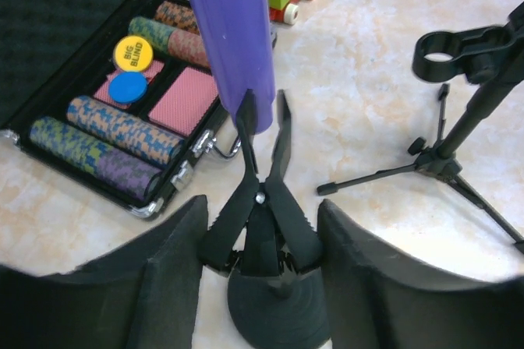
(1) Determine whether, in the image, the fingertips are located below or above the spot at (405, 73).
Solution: below
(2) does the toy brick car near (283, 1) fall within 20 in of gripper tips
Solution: yep
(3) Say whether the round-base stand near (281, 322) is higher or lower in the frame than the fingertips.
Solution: lower
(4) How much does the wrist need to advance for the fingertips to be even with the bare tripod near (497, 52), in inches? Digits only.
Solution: 4.0
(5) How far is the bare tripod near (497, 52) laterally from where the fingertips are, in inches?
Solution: right: 5.7
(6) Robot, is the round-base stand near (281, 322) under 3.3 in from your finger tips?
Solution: nope
